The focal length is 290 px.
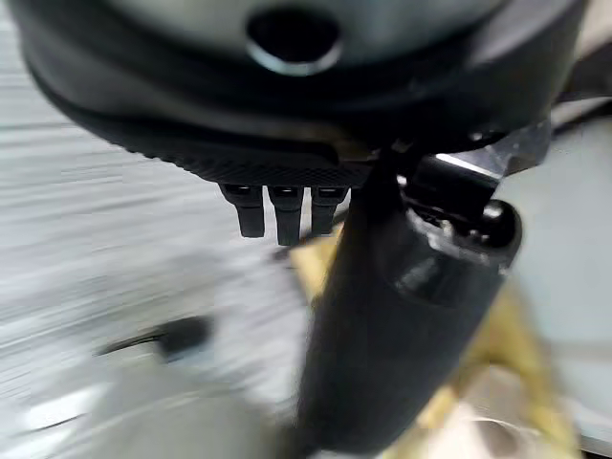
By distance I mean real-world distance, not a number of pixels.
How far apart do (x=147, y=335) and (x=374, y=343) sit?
58.3cm

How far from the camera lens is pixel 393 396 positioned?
70 millimetres

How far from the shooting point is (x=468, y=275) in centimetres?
5.3

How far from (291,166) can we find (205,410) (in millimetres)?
119

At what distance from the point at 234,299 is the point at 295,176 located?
0.571 metres

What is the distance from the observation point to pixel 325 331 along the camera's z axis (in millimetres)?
73

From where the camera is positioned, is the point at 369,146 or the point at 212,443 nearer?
the point at 369,146

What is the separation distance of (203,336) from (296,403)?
538 mm

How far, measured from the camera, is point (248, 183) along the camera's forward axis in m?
0.085

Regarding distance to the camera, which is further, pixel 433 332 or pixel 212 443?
pixel 212 443

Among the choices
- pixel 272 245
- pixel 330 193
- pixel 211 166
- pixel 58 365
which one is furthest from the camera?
pixel 272 245

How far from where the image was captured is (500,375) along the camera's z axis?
1.448 ft

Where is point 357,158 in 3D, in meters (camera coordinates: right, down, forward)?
(0.008, -0.017, 0.061)

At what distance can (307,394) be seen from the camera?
84 millimetres

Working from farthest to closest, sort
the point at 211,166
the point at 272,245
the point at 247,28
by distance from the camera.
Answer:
the point at 272,245 > the point at 211,166 > the point at 247,28

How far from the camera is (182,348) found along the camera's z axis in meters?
0.543

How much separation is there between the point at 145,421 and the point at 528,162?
146 millimetres

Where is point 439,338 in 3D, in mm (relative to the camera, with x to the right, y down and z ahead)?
(25, 21, 60)

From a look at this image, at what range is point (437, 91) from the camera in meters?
0.047

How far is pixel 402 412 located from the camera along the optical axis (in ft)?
0.241

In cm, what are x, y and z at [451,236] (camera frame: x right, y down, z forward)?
(2.4, -0.1, 5.3)

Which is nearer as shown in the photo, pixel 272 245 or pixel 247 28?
pixel 247 28

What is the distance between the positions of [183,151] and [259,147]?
17 mm
